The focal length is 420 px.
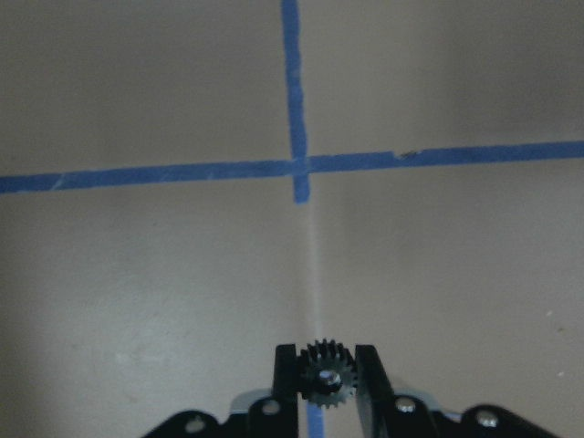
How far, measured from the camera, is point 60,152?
241mm

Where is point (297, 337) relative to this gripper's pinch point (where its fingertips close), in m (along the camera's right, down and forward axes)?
(-0.010, 0.013, 0.095)

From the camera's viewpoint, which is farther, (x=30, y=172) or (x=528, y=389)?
(x=528, y=389)

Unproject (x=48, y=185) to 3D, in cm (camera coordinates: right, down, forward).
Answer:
(-14.1, -1.9, 24.3)

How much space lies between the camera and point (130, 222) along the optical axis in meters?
0.246

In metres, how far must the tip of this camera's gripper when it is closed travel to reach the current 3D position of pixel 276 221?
0.107

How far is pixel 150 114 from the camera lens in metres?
0.241

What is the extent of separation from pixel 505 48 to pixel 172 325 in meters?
0.252

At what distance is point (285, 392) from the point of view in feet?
0.398

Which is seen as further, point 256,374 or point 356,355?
point 256,374

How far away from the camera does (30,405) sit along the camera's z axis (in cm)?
25.5

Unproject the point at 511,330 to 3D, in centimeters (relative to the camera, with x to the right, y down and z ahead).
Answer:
(13.3, 6.8, 25.9)

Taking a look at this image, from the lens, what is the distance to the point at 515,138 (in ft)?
0.811

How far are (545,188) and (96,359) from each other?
0.938 ft

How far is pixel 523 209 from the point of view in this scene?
25.2cm

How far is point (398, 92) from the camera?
24.3 cm

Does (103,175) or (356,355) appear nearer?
(356,355)

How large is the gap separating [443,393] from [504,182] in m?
0.134

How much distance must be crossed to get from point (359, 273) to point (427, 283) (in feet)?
0.135

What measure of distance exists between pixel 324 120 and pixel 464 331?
15.2 centimetres

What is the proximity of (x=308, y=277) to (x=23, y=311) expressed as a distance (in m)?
0.170

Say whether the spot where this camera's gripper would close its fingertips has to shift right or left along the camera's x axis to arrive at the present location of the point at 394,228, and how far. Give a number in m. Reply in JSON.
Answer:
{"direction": "right", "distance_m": 0.048}

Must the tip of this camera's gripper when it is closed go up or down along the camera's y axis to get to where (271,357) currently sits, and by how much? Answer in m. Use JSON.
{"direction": "down", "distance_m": 0.026}

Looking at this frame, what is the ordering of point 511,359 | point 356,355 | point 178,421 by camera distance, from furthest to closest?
point 511,359
point 356,355
point 178,421

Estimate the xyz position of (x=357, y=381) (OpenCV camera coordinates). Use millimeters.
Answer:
(20, 52, 135)

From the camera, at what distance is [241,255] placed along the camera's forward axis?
0.819 feet

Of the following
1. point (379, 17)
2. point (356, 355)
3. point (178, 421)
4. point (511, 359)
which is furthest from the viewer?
point (511, 359)
